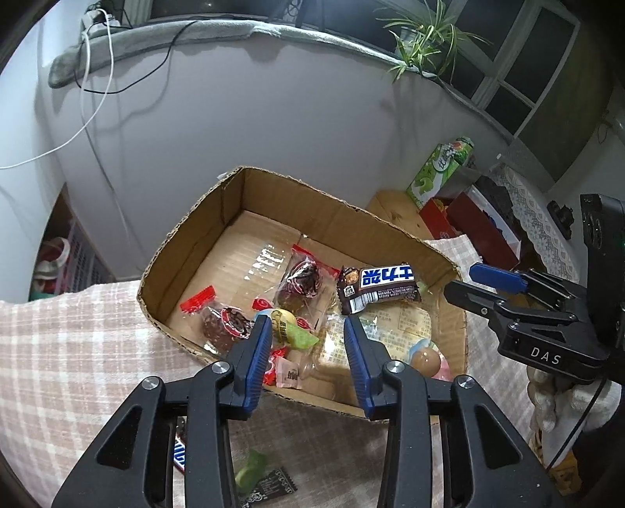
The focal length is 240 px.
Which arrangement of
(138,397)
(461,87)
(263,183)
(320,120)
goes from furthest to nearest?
(461,87), (320,120), (263,183), (138,397)

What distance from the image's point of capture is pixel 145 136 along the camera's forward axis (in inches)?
15.03

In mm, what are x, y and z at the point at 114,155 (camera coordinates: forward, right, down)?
(377, -442, -239)

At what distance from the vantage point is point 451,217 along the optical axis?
0.696m

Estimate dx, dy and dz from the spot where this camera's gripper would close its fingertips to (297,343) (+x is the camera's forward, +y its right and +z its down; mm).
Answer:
(50, -8, 31)

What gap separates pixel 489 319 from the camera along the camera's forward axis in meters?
0.123

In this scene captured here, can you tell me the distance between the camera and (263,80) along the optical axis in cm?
38.1

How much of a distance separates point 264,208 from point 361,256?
0.119 m

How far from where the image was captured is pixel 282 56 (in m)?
0.344

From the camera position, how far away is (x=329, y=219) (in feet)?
0.802

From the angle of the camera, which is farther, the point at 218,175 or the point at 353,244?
the point at 218,175

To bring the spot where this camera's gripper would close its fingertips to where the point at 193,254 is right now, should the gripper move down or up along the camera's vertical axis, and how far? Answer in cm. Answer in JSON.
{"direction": "up", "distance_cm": 4.0}

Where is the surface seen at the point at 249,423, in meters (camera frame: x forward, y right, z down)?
(0.157, -0.047, 0.131)

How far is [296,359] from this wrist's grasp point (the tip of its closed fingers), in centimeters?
8.1

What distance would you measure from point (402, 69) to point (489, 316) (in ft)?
1.560

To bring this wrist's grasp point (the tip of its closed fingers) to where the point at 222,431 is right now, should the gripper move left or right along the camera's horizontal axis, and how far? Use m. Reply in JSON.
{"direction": "left", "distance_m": 0.023}

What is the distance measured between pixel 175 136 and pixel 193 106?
8.3 cm

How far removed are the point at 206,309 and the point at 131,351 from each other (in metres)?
0.093

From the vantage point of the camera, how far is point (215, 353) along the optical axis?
15.1cm

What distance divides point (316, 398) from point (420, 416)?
122mm

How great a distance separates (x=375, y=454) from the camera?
162 millimetres

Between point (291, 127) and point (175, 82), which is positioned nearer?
point (175, 82)

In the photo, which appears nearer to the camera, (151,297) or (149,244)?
(151,297)

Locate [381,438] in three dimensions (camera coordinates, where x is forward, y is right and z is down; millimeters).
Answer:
(172, 69, 168)

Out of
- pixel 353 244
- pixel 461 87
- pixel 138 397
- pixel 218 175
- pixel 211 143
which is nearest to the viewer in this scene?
pixel 138 397

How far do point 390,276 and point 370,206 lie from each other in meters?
0.715

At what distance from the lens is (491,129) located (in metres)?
0.636
